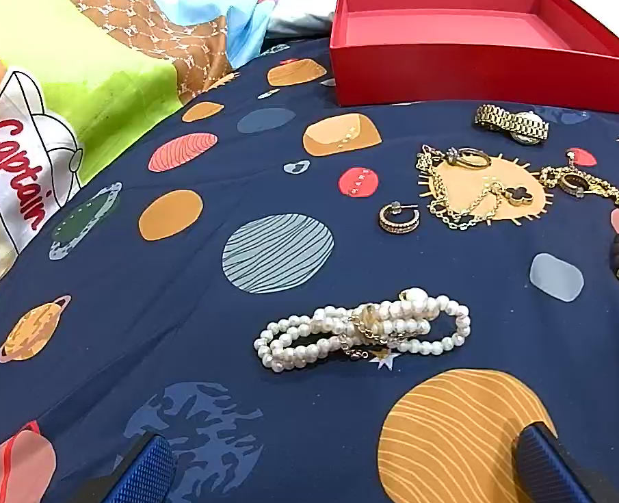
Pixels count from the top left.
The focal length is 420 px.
Question: What's the 3D distance the surface at (107,410) to the surface at (271,484)? [metres] Leave out the unit.
Answer: 0.068

Question: Using depth, how far is the surface at (63,391) from the surface at (253,357)? [metres] Leave out the unit.
Answer: 0.079

Question: If I drew a straight line from the surface at (24,447) to the surface at (291,292), how long would it be? [metres] Leave out the unit.
Answer: 0.122

